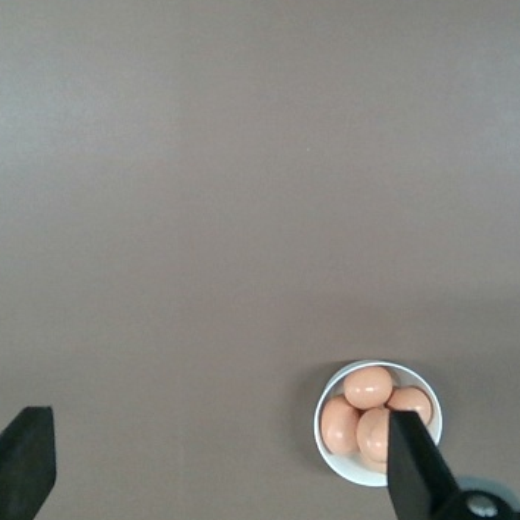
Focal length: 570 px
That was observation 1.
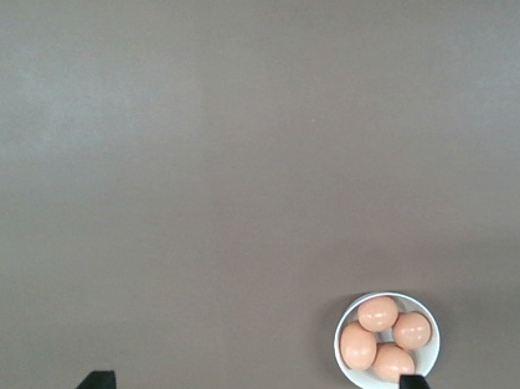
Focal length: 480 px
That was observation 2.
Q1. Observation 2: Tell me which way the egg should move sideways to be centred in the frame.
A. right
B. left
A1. B

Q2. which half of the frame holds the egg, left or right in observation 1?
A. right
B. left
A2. A

